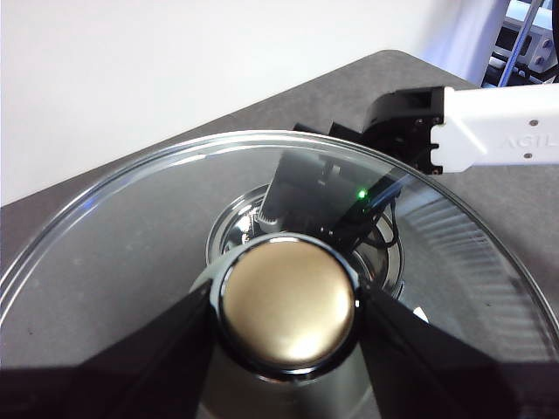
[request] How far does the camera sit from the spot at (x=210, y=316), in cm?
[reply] 11.3 cm
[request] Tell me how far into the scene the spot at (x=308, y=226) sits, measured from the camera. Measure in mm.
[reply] 279 mm
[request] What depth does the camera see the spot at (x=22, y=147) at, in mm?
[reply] 671 mm
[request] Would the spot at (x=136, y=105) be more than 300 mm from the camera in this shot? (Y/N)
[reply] Y
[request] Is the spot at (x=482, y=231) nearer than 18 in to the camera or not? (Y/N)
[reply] Y
